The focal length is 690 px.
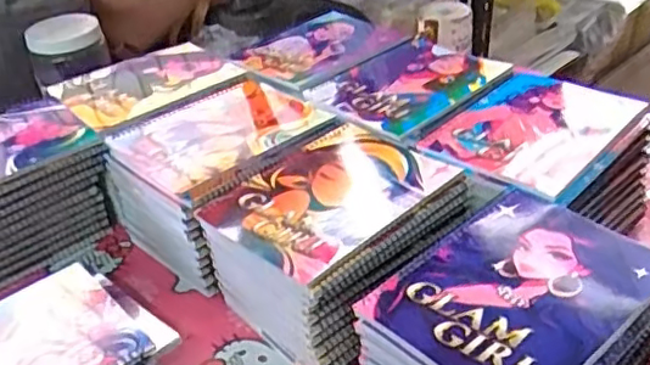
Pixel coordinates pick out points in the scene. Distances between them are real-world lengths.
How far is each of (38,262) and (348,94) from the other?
38.2 centimetres

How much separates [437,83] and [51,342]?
0.477m

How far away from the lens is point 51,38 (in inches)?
34.65

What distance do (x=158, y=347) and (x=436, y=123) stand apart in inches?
13.56

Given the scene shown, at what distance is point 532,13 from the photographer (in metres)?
1.317

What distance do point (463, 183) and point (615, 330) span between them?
19.7cm

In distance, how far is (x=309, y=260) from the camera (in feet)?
1.765

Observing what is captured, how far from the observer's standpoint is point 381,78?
802 mm

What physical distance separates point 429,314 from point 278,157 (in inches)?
9.79

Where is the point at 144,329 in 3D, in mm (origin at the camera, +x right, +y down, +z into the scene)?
(-149, 121, 572)

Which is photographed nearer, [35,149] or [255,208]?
[255,208]

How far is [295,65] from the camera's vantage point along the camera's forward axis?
0.851 m

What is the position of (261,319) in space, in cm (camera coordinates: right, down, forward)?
(-5.7, 12.3, 62.1)

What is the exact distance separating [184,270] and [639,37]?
1268 millimetres

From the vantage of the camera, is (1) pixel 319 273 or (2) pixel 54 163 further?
(2) pixel 54 163

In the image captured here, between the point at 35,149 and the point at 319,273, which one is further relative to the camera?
the point at 35,149

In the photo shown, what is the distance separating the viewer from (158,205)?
0.664 meters

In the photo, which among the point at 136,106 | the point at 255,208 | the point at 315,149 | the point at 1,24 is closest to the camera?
the point at 255,208

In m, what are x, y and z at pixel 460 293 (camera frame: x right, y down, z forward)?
(0.097, 0.080, 0.497)

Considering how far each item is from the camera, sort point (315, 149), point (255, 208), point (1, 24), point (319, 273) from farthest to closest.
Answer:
point (1, 24)
point (315, 149)
point (255, 208)
point (319, 273)

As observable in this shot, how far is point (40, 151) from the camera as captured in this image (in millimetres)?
709

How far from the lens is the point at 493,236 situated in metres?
0.545

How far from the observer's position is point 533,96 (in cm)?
73.3
